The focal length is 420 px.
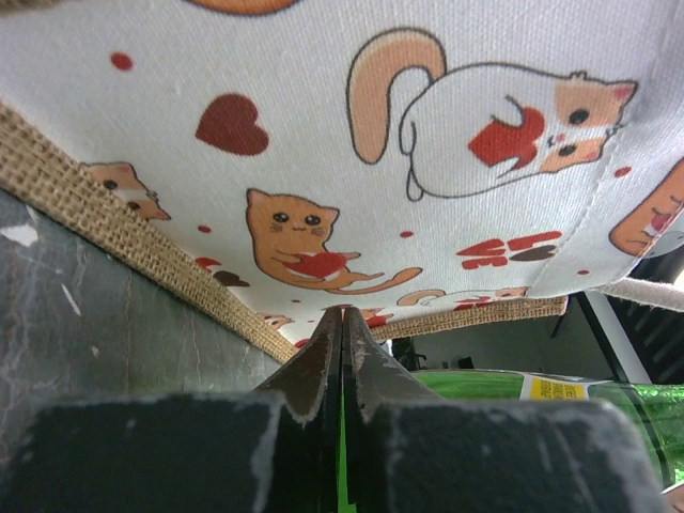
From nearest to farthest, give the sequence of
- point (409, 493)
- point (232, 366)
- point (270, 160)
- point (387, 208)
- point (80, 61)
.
1. point (409, 493)
2. point (80, 61)
3. point (270, 160)
4. point (387, 208)
5. point (232, 366)

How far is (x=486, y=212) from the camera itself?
12.2cm

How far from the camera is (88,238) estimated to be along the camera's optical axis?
9.9 centimetres

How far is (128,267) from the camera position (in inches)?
4.48

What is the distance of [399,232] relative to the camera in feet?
0.415

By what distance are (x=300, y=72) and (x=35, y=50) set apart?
0.044 metres

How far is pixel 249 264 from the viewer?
0.138m

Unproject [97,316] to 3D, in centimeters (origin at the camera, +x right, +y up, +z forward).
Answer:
(-6.0, -1.5, 9.9)

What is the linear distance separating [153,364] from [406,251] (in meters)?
0.083

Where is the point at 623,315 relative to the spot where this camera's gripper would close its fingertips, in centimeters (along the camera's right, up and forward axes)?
(227.1, -47.8, 325.6)

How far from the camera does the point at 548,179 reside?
0.113m

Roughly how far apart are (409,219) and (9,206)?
0.307ft

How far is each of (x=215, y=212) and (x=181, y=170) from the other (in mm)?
17

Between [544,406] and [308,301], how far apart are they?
141 millimetres

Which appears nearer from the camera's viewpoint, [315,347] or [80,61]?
[80,61]

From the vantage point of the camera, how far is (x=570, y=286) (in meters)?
0.176

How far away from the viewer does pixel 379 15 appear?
0.231 ft

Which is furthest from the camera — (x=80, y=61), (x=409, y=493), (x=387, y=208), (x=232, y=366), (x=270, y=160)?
(x=232, y=366)

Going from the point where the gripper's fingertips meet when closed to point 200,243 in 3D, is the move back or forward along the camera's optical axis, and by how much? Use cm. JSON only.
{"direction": "back", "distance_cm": 2.5}

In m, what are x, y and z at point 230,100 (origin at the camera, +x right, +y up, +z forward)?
(-0.022, 0.029, 0.079)

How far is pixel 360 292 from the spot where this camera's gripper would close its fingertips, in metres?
0.018

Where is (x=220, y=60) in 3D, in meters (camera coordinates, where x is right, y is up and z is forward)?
(-0.022, 0.034, 0.072)

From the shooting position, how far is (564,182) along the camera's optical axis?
0.116 metres

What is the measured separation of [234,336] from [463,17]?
14.2 cm

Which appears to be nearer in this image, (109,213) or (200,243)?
(109,213)

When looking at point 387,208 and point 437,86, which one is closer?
point 437,86

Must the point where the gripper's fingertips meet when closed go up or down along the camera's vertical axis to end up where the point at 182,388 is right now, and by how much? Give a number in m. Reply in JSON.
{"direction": "down", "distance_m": 0.022}
